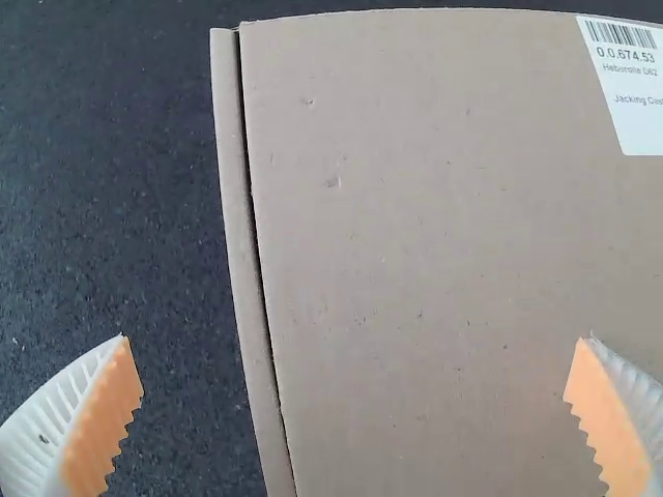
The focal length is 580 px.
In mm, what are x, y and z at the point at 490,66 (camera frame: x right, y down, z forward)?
(33, -48, 131)

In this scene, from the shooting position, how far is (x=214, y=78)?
12.5 centimetres

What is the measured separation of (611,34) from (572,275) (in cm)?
7.5

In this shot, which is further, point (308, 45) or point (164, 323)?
point (164, 323)

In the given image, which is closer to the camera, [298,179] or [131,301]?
[298,179]

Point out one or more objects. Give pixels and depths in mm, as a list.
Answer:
- lid (435, 259): 123 mm

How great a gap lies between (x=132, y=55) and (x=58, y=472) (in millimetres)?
198

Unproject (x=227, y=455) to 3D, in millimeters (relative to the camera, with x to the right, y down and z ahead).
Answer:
(-46, 70, 188)

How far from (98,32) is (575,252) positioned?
8.98 inches

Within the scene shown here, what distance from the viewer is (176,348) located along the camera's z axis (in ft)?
0.643

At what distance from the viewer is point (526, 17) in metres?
0.135

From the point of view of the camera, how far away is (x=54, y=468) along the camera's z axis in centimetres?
8.3

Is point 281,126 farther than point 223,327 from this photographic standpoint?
No

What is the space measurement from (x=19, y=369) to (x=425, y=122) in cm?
18.0

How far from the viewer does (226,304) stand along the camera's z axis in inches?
7.92

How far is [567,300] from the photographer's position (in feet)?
0.406

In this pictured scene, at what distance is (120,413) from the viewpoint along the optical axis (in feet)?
0.379

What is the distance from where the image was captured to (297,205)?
12.2cm
